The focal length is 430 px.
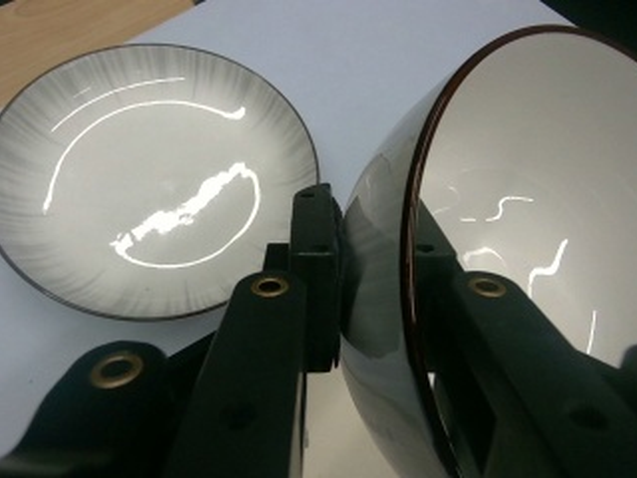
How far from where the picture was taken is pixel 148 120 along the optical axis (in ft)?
0.928

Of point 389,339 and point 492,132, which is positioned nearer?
point 389,339

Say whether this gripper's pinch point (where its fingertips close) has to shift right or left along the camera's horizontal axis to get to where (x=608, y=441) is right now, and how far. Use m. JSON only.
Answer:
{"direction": "right", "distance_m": 0.022}

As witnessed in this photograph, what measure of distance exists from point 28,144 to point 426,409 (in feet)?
0.889

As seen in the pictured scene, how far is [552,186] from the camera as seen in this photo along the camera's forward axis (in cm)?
11.9

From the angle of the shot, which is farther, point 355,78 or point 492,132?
point 355,78

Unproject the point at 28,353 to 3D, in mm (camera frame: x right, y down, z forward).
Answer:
(-149, 59, 223)

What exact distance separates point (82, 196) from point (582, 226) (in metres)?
0.255

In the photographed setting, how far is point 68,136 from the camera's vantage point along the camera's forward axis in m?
0.264

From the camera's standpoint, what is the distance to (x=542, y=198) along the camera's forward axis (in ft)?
0.400

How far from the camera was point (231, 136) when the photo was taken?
29.1cm

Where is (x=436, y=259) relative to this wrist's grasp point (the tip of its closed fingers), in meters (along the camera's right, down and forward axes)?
(0.014, 0.008, -0.036)

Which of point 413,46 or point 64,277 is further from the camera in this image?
point 413,46

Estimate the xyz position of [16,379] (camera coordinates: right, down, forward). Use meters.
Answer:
(-0.152, 0.071, 0.217)

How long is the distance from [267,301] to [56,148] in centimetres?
25.2

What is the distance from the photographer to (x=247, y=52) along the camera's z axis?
33.4 cm

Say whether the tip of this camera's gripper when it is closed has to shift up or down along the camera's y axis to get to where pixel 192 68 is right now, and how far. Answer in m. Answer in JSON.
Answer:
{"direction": "up", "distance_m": 0.107}

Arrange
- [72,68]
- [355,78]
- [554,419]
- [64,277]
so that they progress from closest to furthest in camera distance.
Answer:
[554,419]
[64,277]
[72,68]
[355,78]

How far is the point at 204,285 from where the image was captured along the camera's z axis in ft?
0.796

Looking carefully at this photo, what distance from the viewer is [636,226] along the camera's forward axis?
110 millimetres

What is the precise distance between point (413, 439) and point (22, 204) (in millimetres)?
246

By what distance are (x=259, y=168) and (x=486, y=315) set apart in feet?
0.792

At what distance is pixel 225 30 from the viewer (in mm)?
339

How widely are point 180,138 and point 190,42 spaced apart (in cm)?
9.2

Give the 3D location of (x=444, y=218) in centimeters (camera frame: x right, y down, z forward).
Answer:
(4.0, -0.7, 13.5)

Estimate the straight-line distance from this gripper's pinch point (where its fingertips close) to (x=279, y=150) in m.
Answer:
0.186

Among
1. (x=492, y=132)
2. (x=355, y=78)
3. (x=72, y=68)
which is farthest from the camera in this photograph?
(x=355, y=78)
